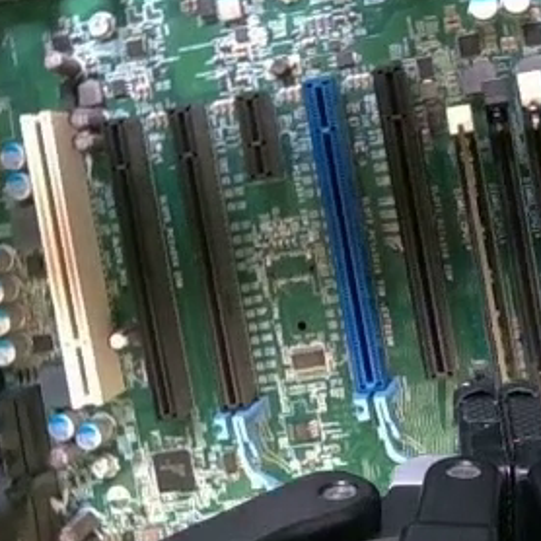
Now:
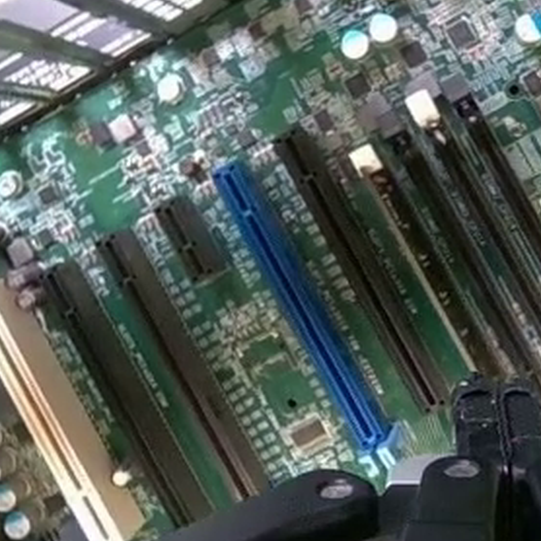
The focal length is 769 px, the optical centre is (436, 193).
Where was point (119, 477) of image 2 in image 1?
[116, 340]
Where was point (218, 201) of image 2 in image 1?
[299, 110]
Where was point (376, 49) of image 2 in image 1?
[501, 17]
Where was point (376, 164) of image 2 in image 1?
[468, 126]
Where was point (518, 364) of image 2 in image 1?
[532, 361]
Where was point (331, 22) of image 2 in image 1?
out of view
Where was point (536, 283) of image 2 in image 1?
out of view
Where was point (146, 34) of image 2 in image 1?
out of view
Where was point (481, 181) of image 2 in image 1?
out of view
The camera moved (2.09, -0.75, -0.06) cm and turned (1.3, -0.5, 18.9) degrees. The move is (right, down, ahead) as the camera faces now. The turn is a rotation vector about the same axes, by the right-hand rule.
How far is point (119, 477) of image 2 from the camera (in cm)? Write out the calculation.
In image 1: (116, 340)
Lens distortion: small
With the camera's turn undone = (116, 340) rotated by (-1.3, 0.5, -18.9) degrees = (190, 452)
Parallax in x = 190 - 119 = 71 px
Pixels from centre = 190 - 436 = -246 px
Depth = (focal length * move right - pixels from centre * move ahead) / parallax = (769 * 2.09 - (-246) * (-0.06)) / 71 = (1607.21 - 14.76) / 71 = 1592.45 / 71 = 22.4 cm
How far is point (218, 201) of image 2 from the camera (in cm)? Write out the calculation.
In image 1: (299, 110)
Lens distortion: small
With the camera's turn undone = (299, 110) rotated by (-1.3, 0.5, -18.9) degrees = (289, 175)
Parallax in x = 289 - 218 = 71 px
Pixels from centre = 289 - 436 = -147 px
Depth = (focal length * move right - pixels from centre * move ahead) / parallax = (769 * 2.09 - (-147) * (-0.06)) / 71 = (1607.21 - 8.82) / 71 = 1598.39 / 71 = 22.5 cm
